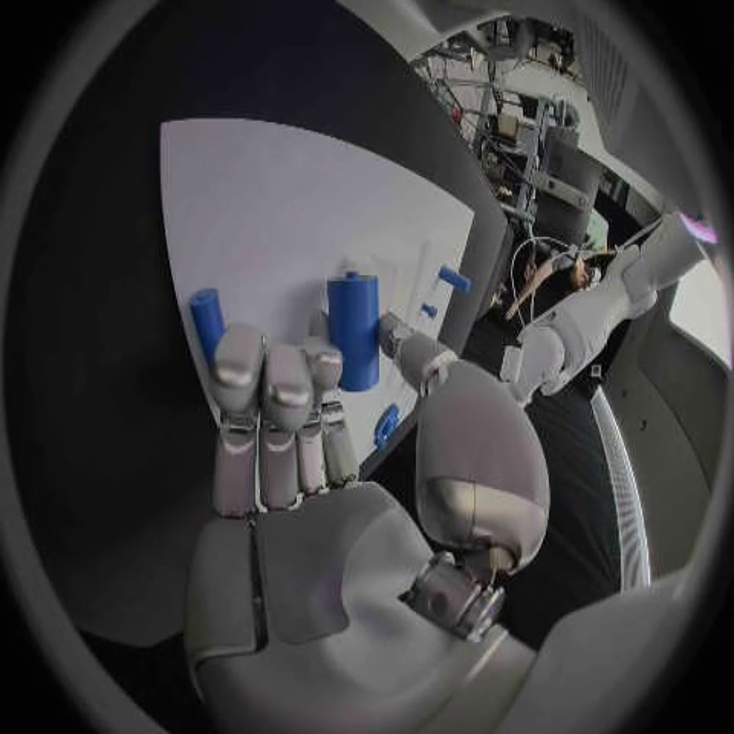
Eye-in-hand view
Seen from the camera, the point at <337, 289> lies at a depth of 0.119 m.
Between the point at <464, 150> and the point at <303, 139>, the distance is 0.211 m.
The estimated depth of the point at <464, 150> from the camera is 0.173 m.
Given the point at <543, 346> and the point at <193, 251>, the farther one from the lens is the point at <543, 346>.
